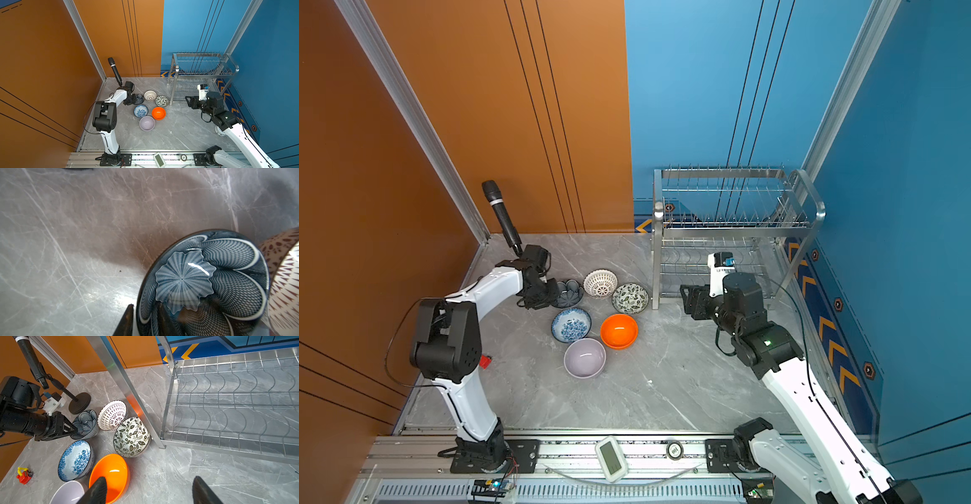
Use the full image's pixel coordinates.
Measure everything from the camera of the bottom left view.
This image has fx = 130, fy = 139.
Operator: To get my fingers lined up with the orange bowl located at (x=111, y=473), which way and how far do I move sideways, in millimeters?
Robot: 109 mm left
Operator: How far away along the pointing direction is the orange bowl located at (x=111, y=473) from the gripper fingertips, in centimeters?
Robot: 19.6 cm
